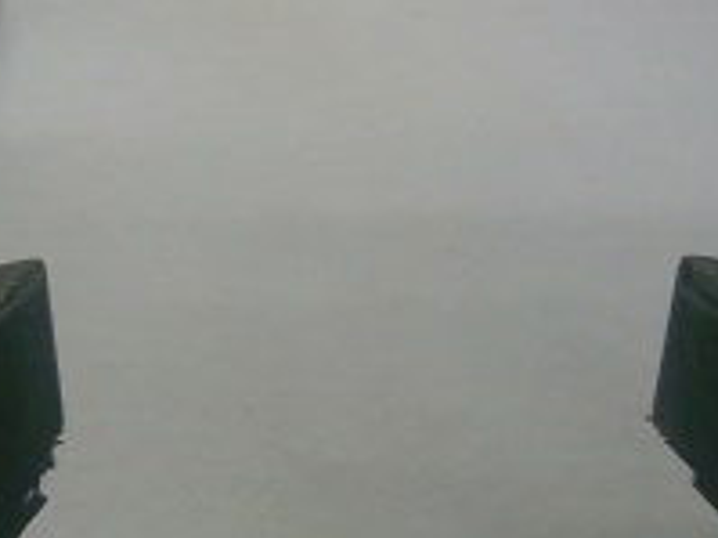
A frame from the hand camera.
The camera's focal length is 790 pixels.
* **depth at the point at column 41, row 135:** 8.0 inches
* **the point at column 77, row 344 distance to camera:** 6.4 inches
* **the point at column 470, row 503 camera depth:** 5.3 inches
